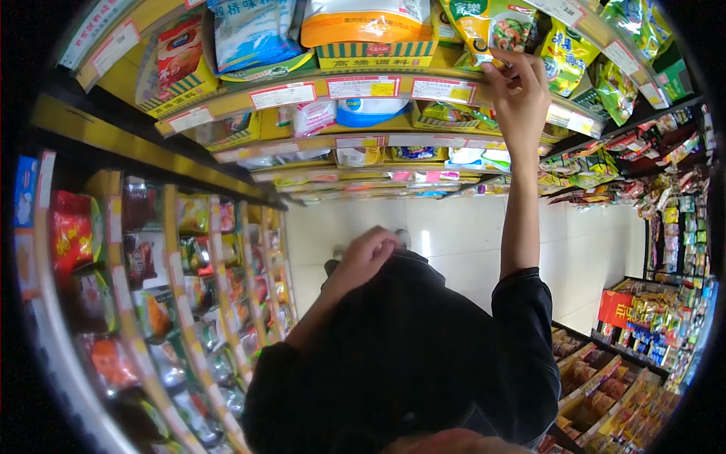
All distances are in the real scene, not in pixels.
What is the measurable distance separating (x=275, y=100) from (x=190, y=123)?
0.15 meters

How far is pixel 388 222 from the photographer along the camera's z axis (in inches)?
58.98

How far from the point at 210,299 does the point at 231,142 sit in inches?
20.20

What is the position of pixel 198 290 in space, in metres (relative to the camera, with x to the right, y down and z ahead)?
(-0.540, 0.211, 0.557)

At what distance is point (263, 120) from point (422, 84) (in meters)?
0.34

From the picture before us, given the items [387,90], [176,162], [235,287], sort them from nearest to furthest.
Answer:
[387,90]
[176,162]
[235,287]

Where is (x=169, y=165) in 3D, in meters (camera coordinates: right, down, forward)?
(-0.685, -0.193, 0.549)

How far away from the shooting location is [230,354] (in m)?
0.60

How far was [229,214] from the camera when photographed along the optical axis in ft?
2.65

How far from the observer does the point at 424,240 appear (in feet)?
13.31

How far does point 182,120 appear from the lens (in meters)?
0.25

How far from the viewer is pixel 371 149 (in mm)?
582

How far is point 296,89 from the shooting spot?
10.09 inches

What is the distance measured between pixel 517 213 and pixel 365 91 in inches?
10.97

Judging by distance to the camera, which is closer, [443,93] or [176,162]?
[443,93]

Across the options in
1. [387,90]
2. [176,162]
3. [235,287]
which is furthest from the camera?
[235,287]

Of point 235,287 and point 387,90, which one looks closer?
point 387,90

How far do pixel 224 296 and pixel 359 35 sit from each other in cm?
81.0

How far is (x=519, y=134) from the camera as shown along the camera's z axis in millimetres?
226

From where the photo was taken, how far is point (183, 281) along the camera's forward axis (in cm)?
45.1

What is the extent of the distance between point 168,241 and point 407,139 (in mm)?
637

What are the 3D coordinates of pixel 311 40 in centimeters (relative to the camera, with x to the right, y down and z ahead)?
(-5.7, -17.6, 16.8)
